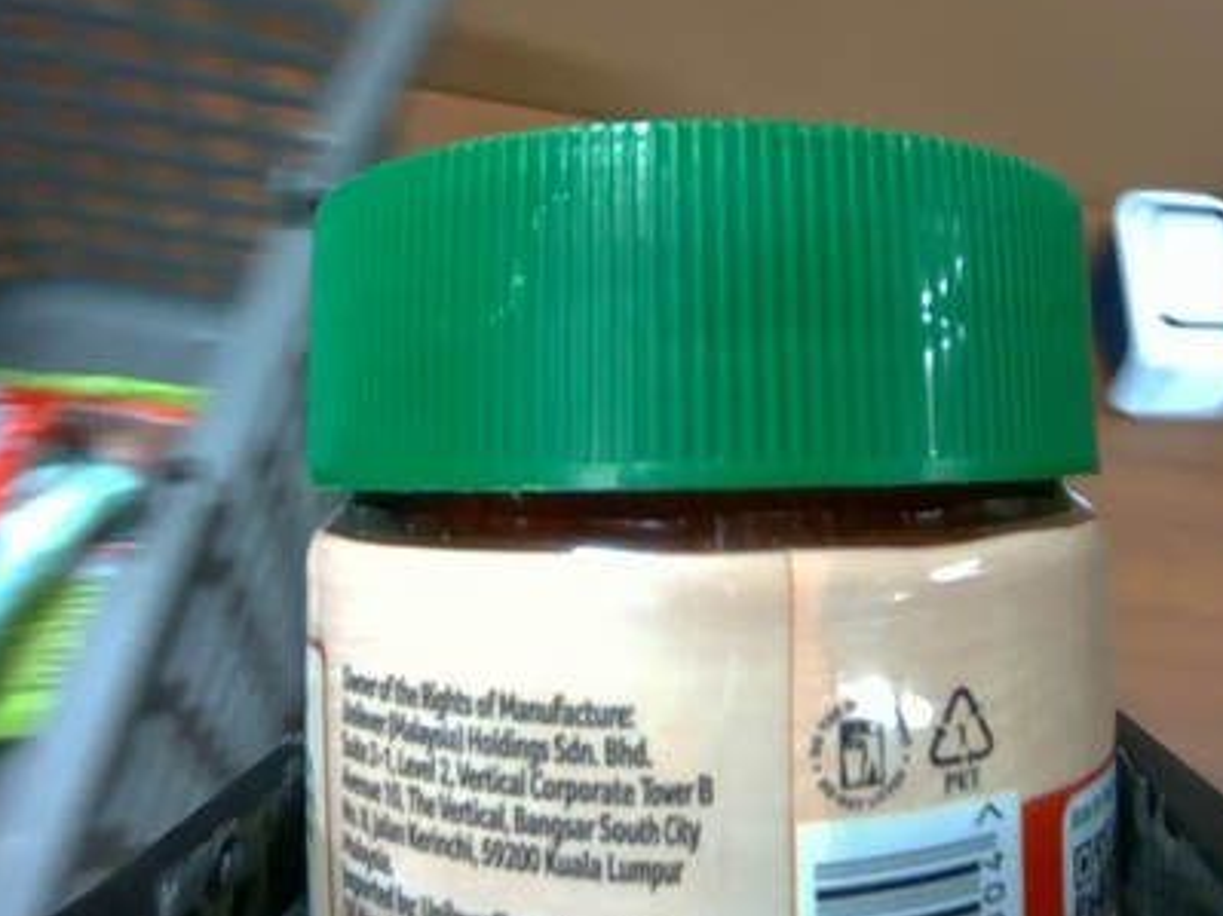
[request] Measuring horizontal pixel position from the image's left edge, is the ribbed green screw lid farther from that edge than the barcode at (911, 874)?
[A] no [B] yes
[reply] A
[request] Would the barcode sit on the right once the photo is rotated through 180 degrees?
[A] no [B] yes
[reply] A
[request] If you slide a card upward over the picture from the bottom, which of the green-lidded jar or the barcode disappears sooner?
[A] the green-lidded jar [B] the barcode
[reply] B
